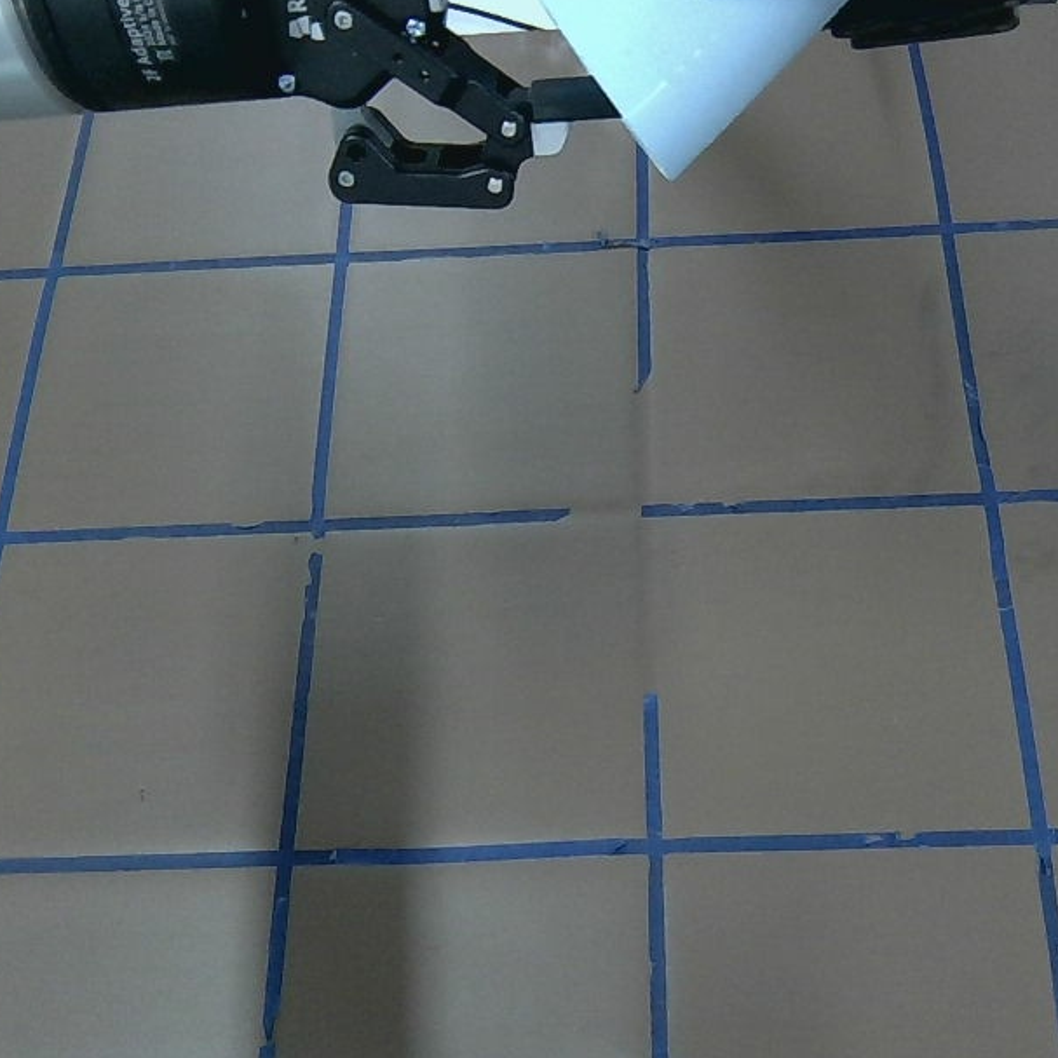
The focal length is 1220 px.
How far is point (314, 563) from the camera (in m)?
0.878
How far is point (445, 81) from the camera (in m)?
0.368
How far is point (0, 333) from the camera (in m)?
0.984
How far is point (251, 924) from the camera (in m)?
0.777
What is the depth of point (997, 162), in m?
0.992
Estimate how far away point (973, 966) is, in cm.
74.5
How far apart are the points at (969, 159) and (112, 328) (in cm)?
71.0
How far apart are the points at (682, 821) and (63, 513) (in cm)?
51.2
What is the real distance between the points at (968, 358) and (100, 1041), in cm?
75.3
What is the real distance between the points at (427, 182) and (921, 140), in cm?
72.0
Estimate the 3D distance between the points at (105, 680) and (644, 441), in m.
0.419
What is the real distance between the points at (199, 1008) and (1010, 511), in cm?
63.3
